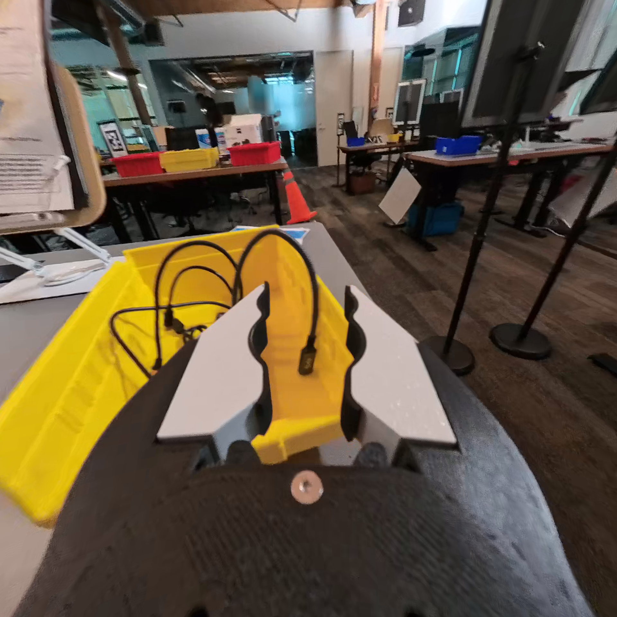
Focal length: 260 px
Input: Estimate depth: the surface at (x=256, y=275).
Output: approximately 40.8 cm
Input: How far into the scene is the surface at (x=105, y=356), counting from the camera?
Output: approximately 23.6 cm
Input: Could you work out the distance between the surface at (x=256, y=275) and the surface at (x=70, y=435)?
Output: approximately 28.2 cm
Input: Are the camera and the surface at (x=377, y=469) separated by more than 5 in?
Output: no
